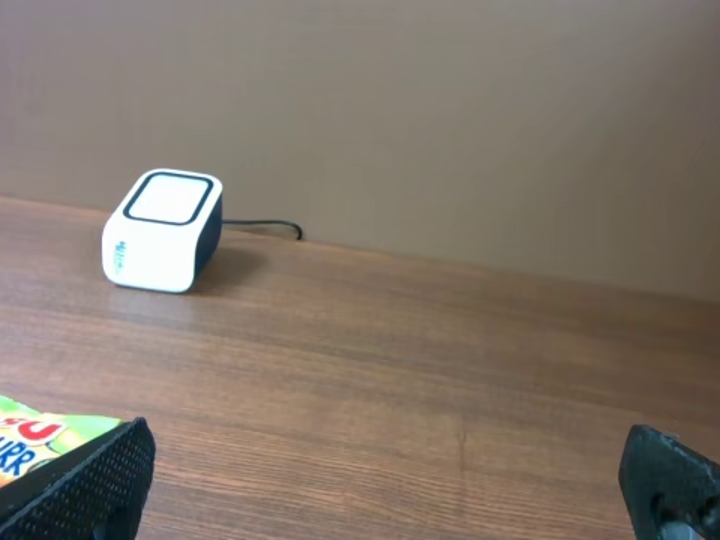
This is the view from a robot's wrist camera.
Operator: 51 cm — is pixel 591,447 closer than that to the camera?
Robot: Yes
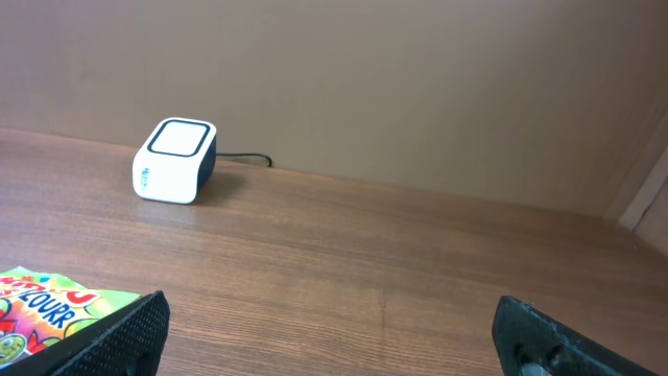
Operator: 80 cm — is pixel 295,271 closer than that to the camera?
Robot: Yes
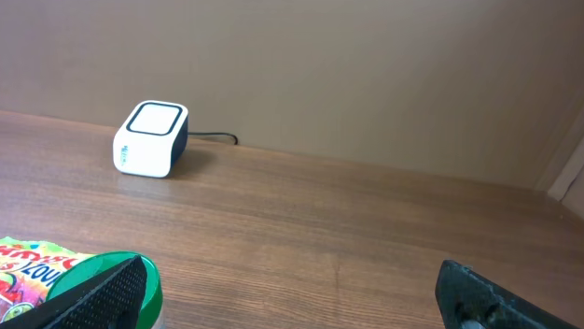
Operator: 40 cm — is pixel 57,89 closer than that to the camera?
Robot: No
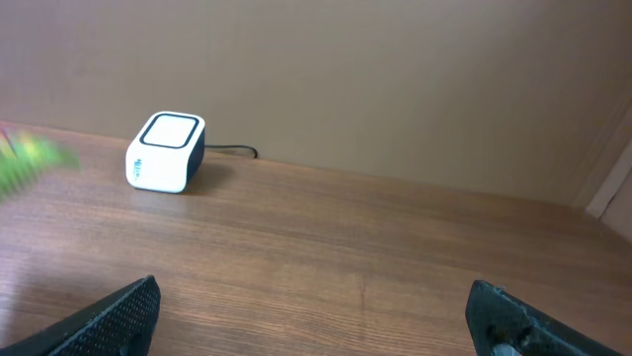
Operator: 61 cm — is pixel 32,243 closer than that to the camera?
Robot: Yes
